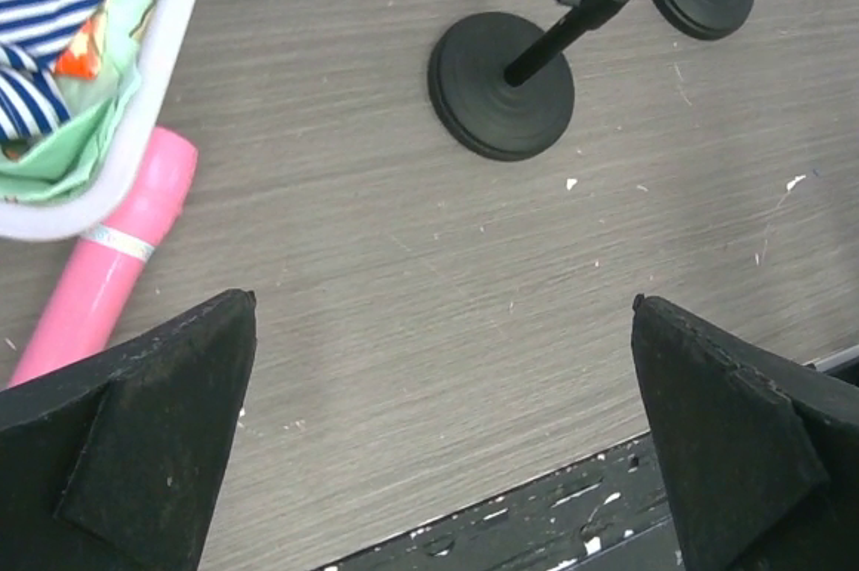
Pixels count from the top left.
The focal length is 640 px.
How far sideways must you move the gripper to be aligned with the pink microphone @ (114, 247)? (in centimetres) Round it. Should be 17 centimetres left.
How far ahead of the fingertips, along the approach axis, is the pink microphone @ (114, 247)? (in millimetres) About 119 millimetres, forward only.
